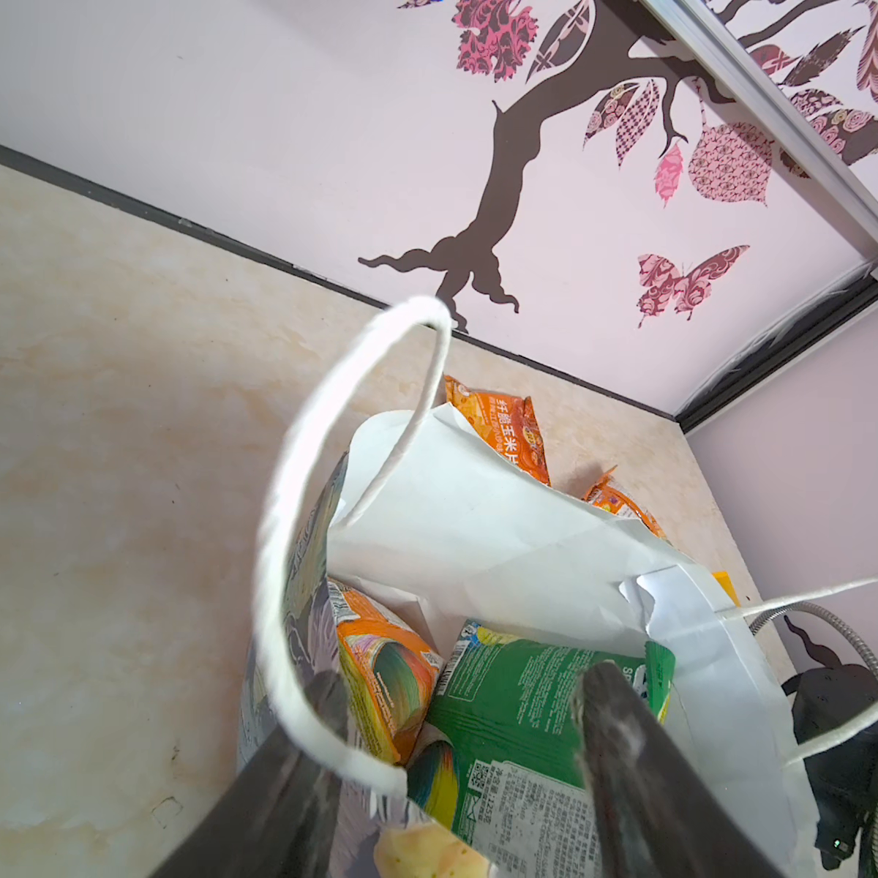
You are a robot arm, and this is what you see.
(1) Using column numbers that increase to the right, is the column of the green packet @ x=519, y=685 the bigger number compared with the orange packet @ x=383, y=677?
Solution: yes
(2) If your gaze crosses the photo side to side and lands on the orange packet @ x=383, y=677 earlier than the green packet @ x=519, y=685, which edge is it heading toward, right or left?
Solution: right
